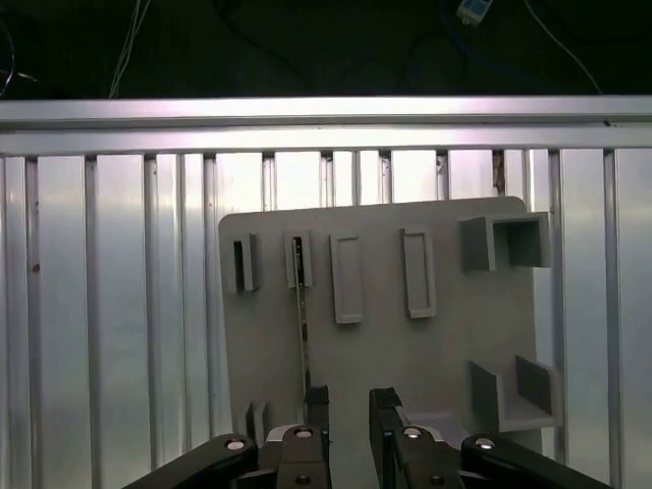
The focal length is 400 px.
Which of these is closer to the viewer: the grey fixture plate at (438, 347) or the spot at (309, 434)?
The spot at (309, 434)

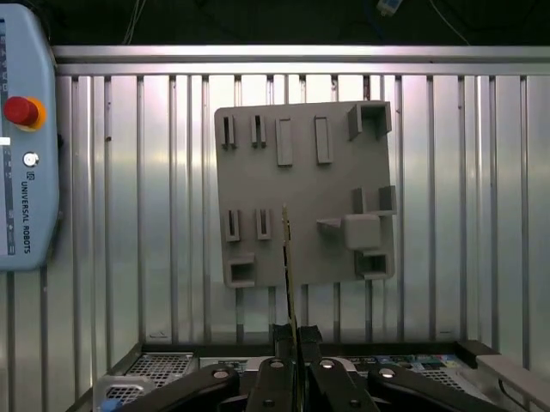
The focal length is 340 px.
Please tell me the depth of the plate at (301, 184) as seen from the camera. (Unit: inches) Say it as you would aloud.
Sixteen inches

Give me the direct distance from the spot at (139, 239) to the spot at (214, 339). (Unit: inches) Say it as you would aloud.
Six inches

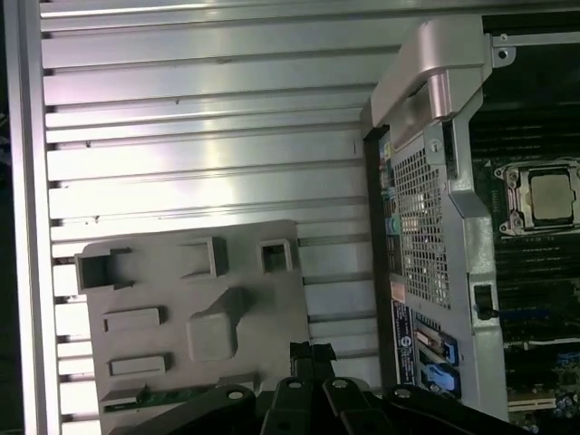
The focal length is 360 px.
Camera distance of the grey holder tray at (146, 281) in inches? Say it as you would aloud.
Fourteen inches

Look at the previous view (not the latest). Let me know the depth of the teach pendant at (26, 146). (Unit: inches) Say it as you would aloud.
Fifteen inches

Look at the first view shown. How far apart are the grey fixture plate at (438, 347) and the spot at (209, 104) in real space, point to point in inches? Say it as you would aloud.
Nine inches

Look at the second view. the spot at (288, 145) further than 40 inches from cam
No

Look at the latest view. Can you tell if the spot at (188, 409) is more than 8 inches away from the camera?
No

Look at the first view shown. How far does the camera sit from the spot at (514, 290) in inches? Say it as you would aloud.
Eleven inches

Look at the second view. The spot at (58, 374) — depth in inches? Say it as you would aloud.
Sixteen inches

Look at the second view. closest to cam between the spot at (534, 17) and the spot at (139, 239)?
The spot at (139, 239)

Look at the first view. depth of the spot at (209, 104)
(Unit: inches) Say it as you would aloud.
Eleven inches

